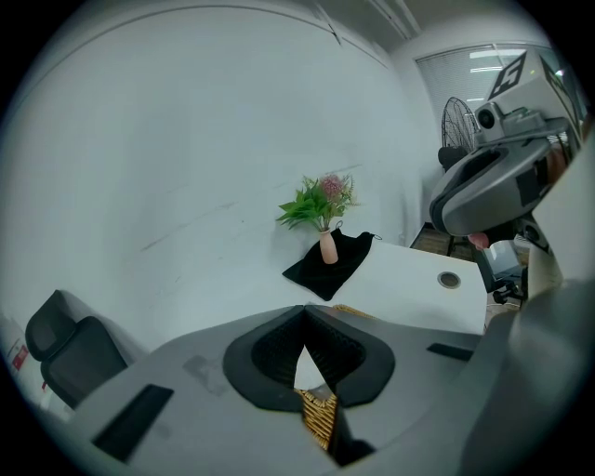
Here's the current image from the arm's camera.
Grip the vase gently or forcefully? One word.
Gently
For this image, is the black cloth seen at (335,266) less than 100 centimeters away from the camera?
yes
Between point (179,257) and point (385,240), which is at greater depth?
point (385,240)
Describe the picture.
A fisheye view past a grey and black gripper shows a white table with a vase of flowers on a black cloth, part of something woven, another robot arm on the right and an office chair on the left.
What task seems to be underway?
The robot seems to be handling items at a table, though the exact goal isn't clear.
